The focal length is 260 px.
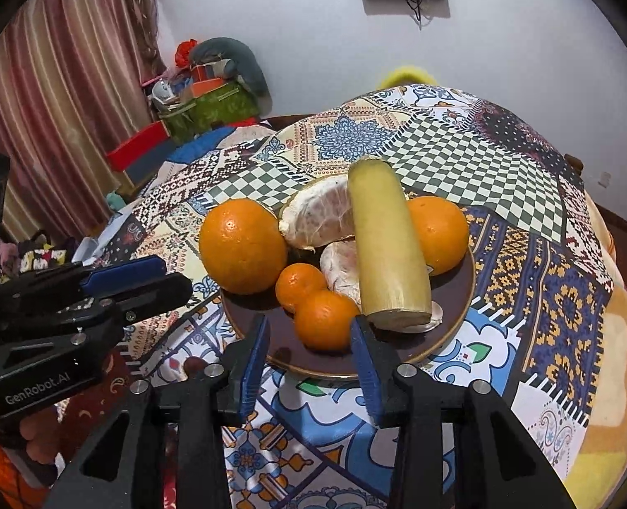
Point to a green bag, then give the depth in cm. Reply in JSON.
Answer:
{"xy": [216, 102], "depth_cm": 122.0}

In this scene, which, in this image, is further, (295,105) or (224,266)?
(295,105)

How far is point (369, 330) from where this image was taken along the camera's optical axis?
0.101m

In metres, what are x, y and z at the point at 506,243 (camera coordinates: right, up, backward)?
(0.170, 0.010, -0.179)

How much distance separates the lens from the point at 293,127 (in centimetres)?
38.3

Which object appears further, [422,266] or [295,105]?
[295,105]

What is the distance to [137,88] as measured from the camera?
114.8 cm

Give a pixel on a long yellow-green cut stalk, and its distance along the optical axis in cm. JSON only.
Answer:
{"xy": [388, 247], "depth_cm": 12.4}

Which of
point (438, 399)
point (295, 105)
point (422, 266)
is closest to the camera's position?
point (438, 399)

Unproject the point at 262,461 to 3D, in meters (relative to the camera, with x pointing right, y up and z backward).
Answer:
(-0.028, -0.116, -0.107)

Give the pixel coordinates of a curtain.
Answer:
(46,110)

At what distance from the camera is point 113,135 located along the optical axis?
1.175 m

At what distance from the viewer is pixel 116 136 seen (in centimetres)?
118.7

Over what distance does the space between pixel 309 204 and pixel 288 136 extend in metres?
0.257

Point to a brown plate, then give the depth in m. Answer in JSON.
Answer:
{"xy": [452, 317], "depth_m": 0.134}

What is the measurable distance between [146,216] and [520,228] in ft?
1.607

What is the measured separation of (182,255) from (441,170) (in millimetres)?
312

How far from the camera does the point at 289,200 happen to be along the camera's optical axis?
18.1 centimetres

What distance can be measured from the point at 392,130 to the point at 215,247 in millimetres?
335

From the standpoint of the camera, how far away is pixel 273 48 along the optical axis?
3.711 feet

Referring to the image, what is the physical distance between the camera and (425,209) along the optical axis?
158 mm
